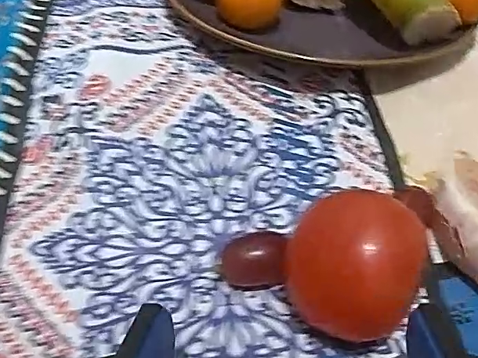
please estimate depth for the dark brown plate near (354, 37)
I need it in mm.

252

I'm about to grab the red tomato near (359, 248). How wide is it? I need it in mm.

44

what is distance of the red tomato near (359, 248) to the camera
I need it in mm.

143

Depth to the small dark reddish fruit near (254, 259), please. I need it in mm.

169

